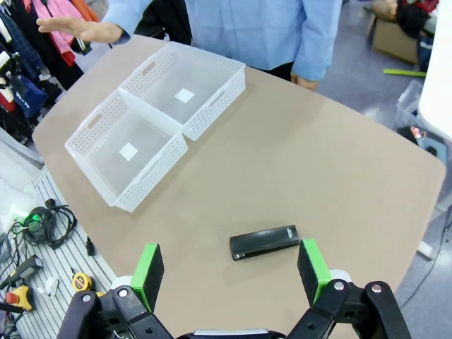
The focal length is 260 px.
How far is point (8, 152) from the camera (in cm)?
148.5
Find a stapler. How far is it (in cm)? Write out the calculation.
Pixel: (265, 242)
Edge pixels: (229, 249), (297, 236)
Size in pixels = √((297 - 229)² + (249 - 236)²) = 69 px
Real size ≈ 11.3 cm
Distance from the camera = focal length × real size / size in pixels = 260 × 11.3 / 69 = 42.6 cm
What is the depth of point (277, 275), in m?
0.411
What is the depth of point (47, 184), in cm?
84.4
